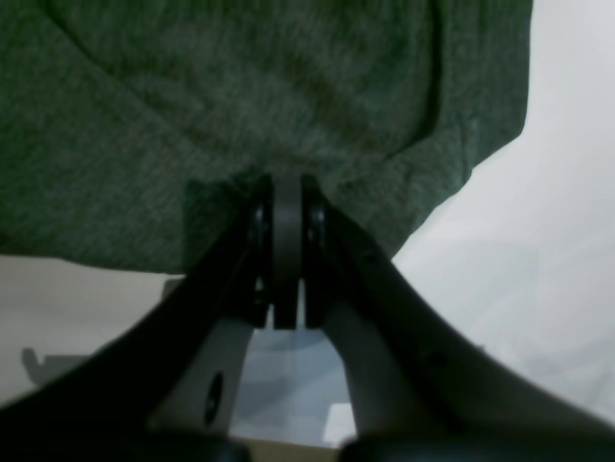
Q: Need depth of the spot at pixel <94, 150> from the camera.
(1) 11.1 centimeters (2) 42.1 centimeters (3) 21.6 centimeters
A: (1) 11.1 centimeters
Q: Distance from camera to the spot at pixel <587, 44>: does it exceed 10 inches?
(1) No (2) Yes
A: (1) No
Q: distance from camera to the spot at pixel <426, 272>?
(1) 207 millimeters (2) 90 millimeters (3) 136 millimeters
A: (3) 136 millimeters
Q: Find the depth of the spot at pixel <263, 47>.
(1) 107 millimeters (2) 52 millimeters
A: (1) 107 millimeters
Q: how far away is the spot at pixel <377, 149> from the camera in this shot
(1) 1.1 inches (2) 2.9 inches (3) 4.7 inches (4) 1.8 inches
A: (3) 4.7 inches
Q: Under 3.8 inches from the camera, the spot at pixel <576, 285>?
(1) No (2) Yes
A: (1) No
